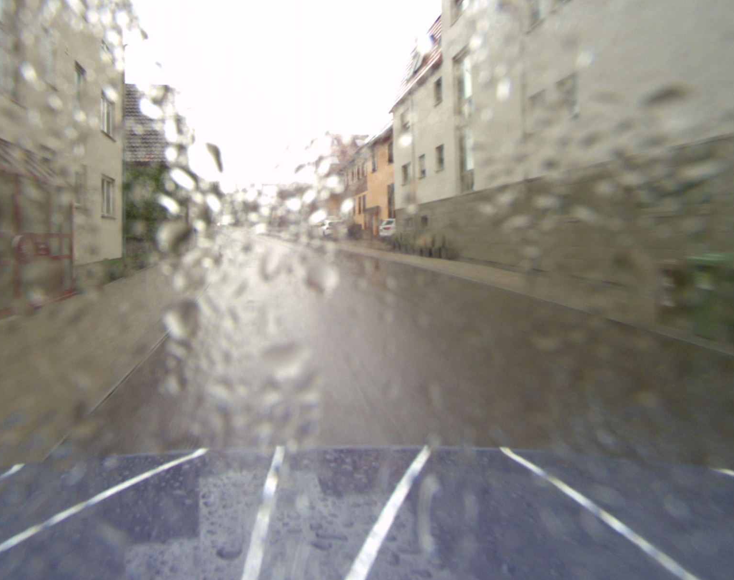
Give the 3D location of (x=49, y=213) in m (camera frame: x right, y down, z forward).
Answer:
(-5.69, -1.31, 6.82)

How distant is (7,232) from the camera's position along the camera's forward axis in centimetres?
549

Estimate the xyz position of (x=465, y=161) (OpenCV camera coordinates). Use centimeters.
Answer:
(366, -504, 1748)

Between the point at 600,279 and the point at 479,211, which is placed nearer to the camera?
the point at 600,279

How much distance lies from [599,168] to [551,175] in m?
1.60

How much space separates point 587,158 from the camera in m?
10.8

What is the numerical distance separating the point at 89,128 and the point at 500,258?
13144 millimetres

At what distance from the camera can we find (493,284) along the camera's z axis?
1203cm

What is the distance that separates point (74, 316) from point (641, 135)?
11087 millimetres

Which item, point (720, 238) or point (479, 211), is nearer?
point (720, 238)

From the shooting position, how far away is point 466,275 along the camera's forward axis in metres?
13.8

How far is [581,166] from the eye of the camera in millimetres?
10976

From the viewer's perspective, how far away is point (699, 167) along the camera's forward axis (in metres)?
8.40

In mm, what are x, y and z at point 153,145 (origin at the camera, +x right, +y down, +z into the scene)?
(-10355, -6918, 18997)

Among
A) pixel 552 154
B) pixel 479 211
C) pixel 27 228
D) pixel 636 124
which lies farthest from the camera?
pixel 479 211

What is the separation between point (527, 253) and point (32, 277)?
12003 millimetres

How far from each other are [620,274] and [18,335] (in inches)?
435

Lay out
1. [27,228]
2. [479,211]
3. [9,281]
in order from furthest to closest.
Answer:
[479,211], [27,228], [9,281]

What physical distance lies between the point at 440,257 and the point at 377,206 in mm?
13624

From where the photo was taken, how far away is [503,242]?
48.2 feet

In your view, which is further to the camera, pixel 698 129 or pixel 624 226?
pixel 624 226

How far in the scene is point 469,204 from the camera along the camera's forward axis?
54.7ft

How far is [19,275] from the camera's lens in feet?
19.2
